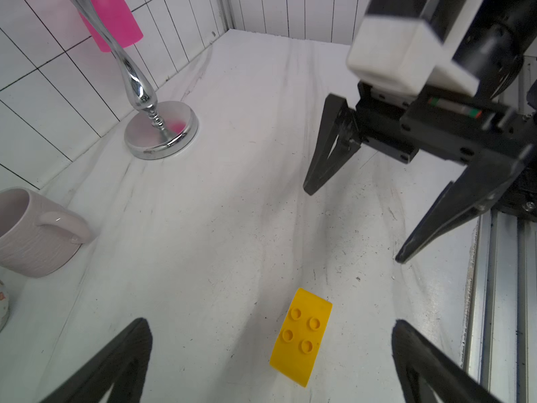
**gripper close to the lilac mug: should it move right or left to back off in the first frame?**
Right

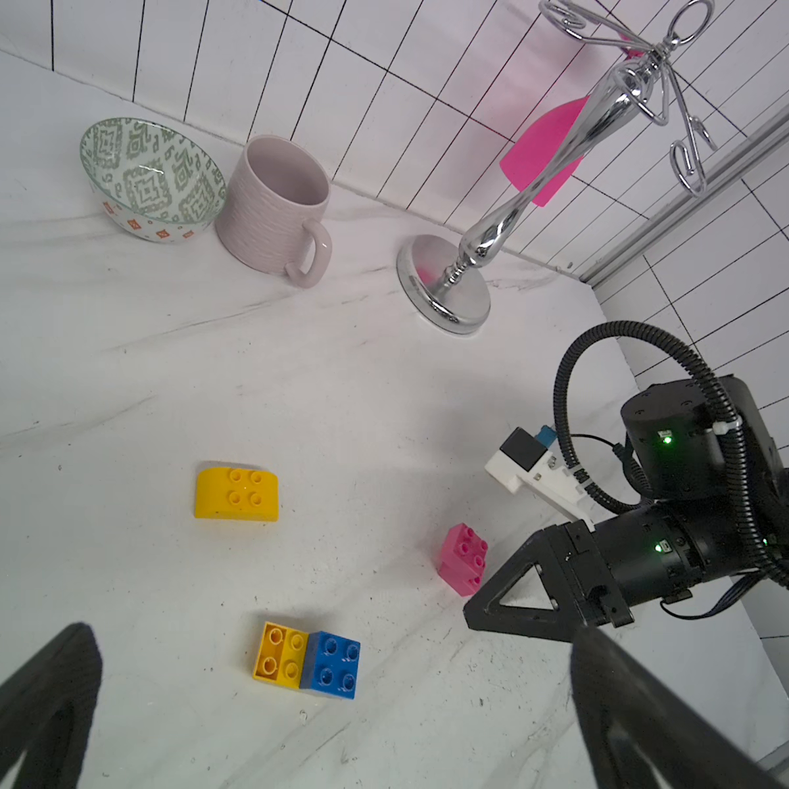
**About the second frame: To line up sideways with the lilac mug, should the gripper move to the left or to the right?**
Left

